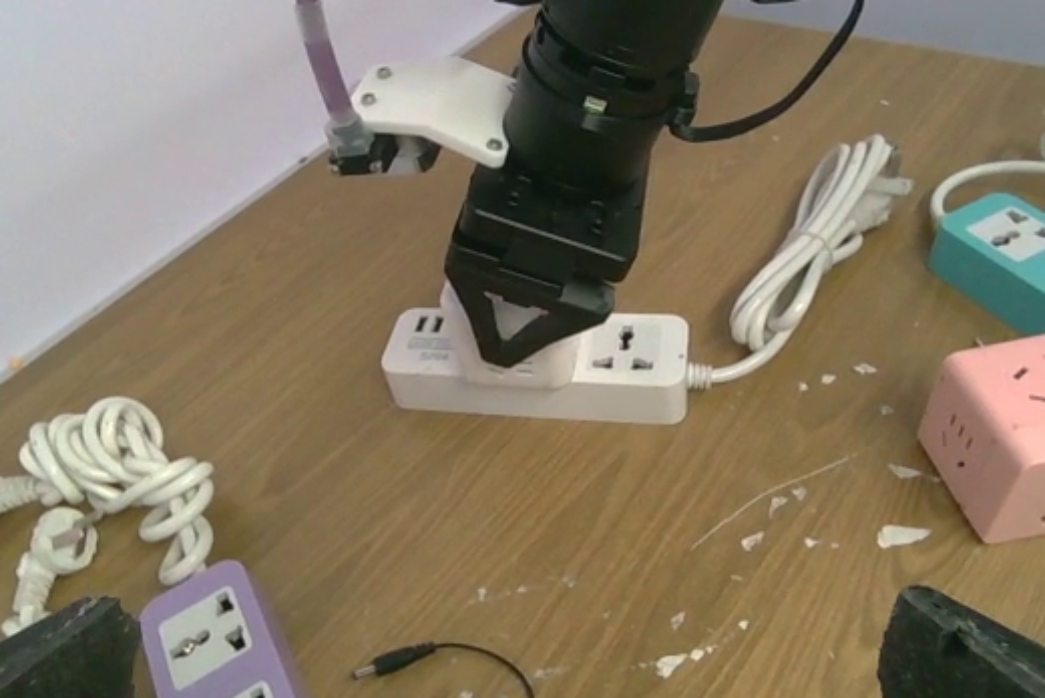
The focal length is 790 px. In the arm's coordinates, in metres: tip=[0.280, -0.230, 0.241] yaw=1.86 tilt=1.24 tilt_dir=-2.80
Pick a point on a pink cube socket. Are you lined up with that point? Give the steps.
Pink cube socket: at (1031, 431)
Going straight down, the gripper lands: below the picture
Error right in the picture: about 0.176 m
Error up in the picture: about 0.145 m
Picture right, in the arm's axes = (cos(yaw), sin(yaw)) = (cos(1.86), sin(1.86)) = (-0.285, 0.958)
Picture up, in the arm's axes = (-sin(yaw), cos(yaw)) = (-0.958, -0.285)
Move = error right * picture right + error up * picture up = 0.176 * (-0.285, 0.958) + 0.145 * (-0.958, -0.285) = (-0.189, 0.127) m
Goal = tip + move = (0.280, -0.230) + (-0.189, 0.127) = (0.091, -0.103) m
Distance to move = sqrt((-0.189)^2 + 0.127^2) = 0.228 m
Lined up (within 0.02 m)? 0.228 >= 0.02, so no
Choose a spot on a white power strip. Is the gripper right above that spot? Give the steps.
White power strip: at (630, 379)
Going straight down, the gripper lands: below the picture
Error right in the picture: about 0.033 m
Error up in the picture: about 0.222 m
Picture right, in the arm's axes = (cos(yaw), sin(yaw)) = (cos(1.86), sin(1.86)) = (-0.285, 0.958)
Picture up, in the arm's axes = (-sin(yaw), cos(yaw)) = (-0.958, -0.285)
Move = error right * picture right + error up * picture up = 0.033 * (-0.285, 0.958) + 0.222 * (-0.958, -0.285) = (-0.222, -0.032) m
Goal = tip + move = (0.280, -0.230) + (-0.222, -0.032) = (0.058, -0.262) m
Distance to move = sqrt((-0.222)^2 + (-0.032)^2) = 0.224 m
Lined up (within 0.02 m)? 0.224 >= 0.02, so no
